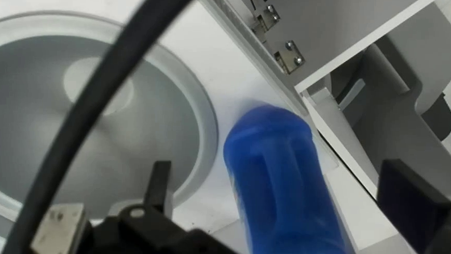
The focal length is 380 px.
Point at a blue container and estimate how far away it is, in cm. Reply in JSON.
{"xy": [290, 219], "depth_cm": 15.8}
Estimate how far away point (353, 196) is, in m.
0.389
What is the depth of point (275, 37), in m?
0.400
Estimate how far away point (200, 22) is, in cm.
18.1
